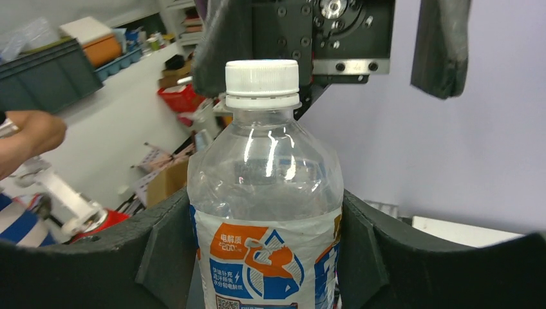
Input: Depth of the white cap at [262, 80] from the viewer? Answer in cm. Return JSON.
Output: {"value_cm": 10.1}
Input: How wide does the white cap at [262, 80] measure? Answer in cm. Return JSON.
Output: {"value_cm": 1.7}
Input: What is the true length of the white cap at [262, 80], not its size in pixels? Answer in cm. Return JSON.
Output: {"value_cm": 2.7}
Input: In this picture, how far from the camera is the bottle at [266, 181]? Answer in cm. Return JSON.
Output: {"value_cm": 9.9}
